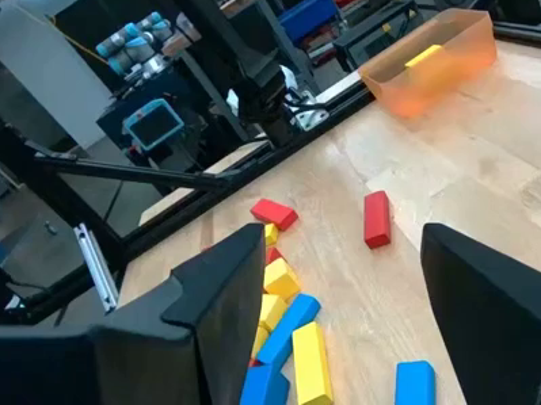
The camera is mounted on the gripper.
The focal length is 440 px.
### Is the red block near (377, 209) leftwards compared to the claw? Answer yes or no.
No.

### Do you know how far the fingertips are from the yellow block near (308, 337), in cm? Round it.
Straight-line range from the fingertips to the yellow block near (308, 337): 32 cm.

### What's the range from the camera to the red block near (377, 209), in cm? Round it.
The camera sees the red block near (377, 209) at a depth of 48 cm.

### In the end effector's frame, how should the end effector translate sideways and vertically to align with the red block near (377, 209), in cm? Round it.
The alignment correction needed for the red block near (377, 209) in the end effector's frame is 7 cm right and 16 cm down.

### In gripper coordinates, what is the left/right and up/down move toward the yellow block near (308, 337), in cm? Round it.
The in-plane displacement from the gripper axis to the yellow block near (308, 337) amounts to 1 cm left and 23 cm down.

